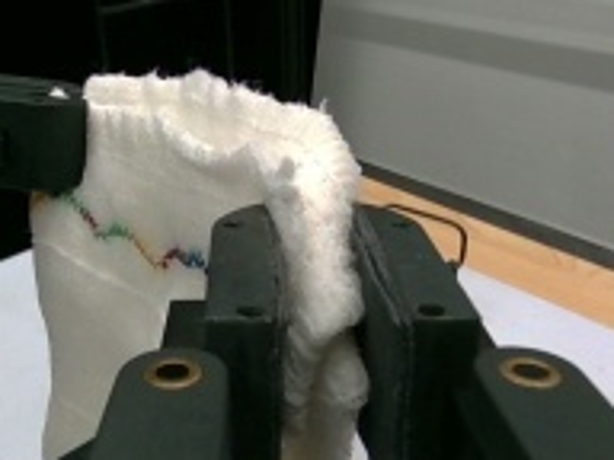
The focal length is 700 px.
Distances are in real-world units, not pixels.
Operator: How much is the distance from point [49, 324] to point [49, 135]?
Robot: Around 5.5 cm.
Operator: How much is the distance from point [311, 321] to point [39, 138]?
Robot: Around 10.4 cm.
Operator: How much is the distance from point [39, 177] to point [417, 180]?
Robot: Around 169.4 cm.
Operator: Please identify which of point [375, 273] and point [49, 135] is nearest the camera.
Robot: Point [375, 273] sits closer.
Operator: depth from camera for point [49, 324]
Robot: 18.8 cm, roughly.
Operator: How much more distant from the viewpoint is point [39, 138] than point [311, 321]?
Robot: Looks like 7.3 cm.
Operator: Along the viewing direction, how far away is point [39, 177]?
Robot: It's 16.9 cm away.
